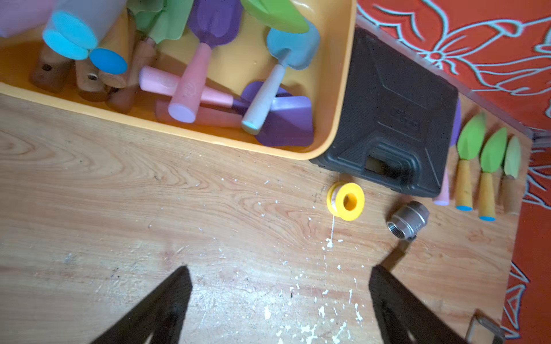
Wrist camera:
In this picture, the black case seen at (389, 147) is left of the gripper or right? right
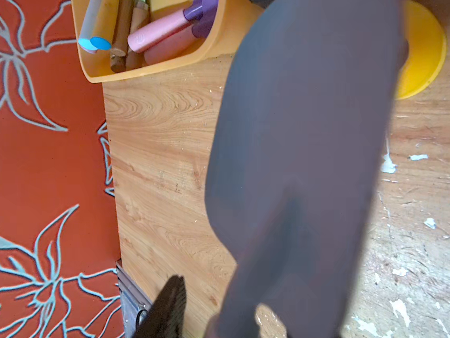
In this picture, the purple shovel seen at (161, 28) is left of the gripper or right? left
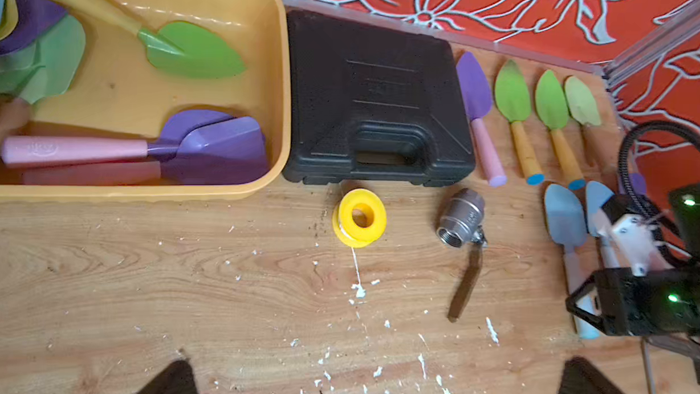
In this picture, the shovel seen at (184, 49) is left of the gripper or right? left
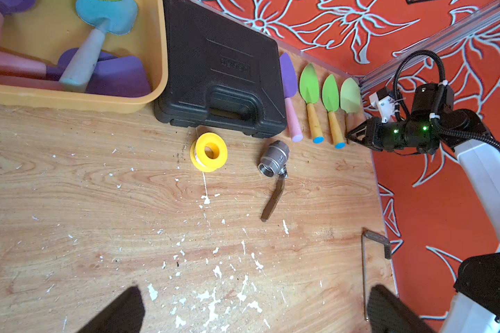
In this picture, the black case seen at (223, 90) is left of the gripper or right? left
